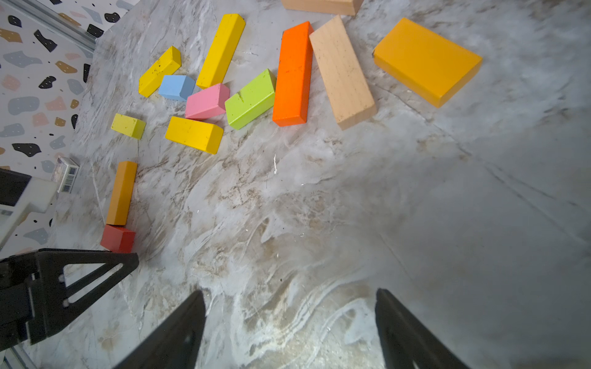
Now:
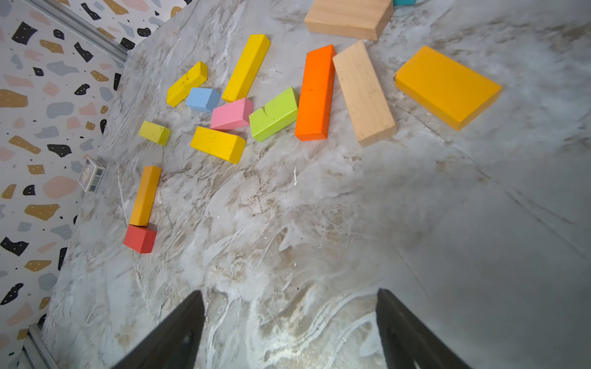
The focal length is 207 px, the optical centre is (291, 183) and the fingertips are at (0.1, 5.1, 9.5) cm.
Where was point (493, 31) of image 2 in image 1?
[473, 1]
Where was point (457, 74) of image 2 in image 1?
[437, 47]
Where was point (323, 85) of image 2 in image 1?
[300, 65]
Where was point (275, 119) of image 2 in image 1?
[252, 104]
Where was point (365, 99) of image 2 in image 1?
[344, 78]
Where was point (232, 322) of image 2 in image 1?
[216, 318]
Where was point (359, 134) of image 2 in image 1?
[338, 116]
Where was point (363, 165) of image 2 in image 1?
[344, 149]
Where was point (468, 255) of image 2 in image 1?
[450, 236]
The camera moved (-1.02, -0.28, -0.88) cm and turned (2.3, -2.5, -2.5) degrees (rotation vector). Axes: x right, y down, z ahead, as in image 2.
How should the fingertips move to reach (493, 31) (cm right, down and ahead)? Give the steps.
In image 1: (473, 1)
Lens distortion: small
Without the rotation = (473, 1) rotated by (-2.3, 2.5, 2.5) degrees = (491, 17)
Parallax in y = 17 − 31 = -14 px
Pixels from centre = 17 − 183 = -166 px
Depth = (focal length × move down − pixels from centre × move ahead) / parallax = (207 × (-0.28) − (-166) × (-0.88)) / (-14) = (-57.96 − 146.08) / (-14) = -204.04 / (-14) = 14.6 cm
Right of the camera ≈ 14.3 cm
Down from the camera ≈ -10.0 cm
Offset = (right, down, depth) − fingertips = (14.3, -10.0, 14.6) − (0.1, 5.1, 9.5) = (14.2, -15.1, 5.1) cm
Between the fingers? no
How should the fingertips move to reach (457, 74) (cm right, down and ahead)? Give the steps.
In image 1: (437, 47)
Lens distortion: small, but non-square pixels can throw off triangulation
Depth by eye ≈ 14.0 cm
Right of the camera ≈ 11.3 cm
Down from the camera ≈ -6.9 cm
Offset = (right, down, depth) − fingertips = (11.3, -6.9, 14.0) − (0.1, 5.1, 9.5) = (11.2, -12.0, 4.5) cm
Between the fingers? no
